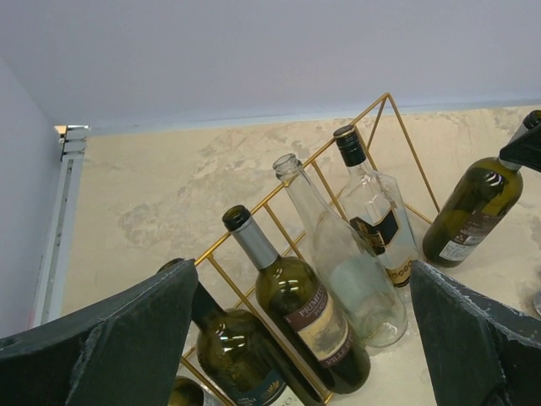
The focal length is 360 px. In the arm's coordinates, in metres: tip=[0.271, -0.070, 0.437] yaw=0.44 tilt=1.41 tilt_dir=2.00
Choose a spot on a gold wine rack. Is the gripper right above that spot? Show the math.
Gold wine rack: pixel (215, 245)
Going straight down, the gripper lands at: (286, 372)
Gap right in the image ≈ -0.079 m
Gap up in the image ≈ 0.106 m
Image right, in the arm's axes = (cos(yaw), sin(yaw)) = (cos(0.44), sin(0.44)) = (0.905, 0.426)
Image up, in the arm's axes = (-sin(yaw), cos(yaw)) = (-0.426, 0.905)
Move = gap right · image right + gap up · image up = -0.079 · (0.905, 0.426) + 0.106 · (-0.426, 0.905) = (-0.117, 0.062) m
Target = tip + move = (0.271, -0.070) + (-0.117, 0.062) = (0.154, -0.008) m
Distance to move = √((-0.117)² + 0.062²) = 0.132 m
Lined up (within 0.02 m)? 0.132 ≥ 0.02, so no
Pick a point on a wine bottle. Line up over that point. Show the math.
Wine bottle: pixel (484, 196)
Going straight down, the gripper lands at: (286, 372)
Gap right in the image ≈ 0.236 m
Gap up in the image ≈ 0.196 m
Image right, in the arm's axes = (cos(yaw), sin(yaw)) = (cos(0.44), sin(0.44)) = (0.905, 0.426)
Image up, in the arm's axes = (-sin(yaw), cos(yaw)) = (-0.426, 0.905)
Move = gap right · image right + gap up · image up = 0.236 · (0.905, 0.426) + 0.196 · (-0.426, 0.905) = (0.130, 0.278) m
Target = tip + move = (0.271, -0.070) + (0.130, 0.278) = (0.401, 0.208) m
Distance to move = √(0.130² + 0.278²) = 0.307 m
Lined up before moving (within 0.02 m)? 0.307 ≥ 0.02, so no
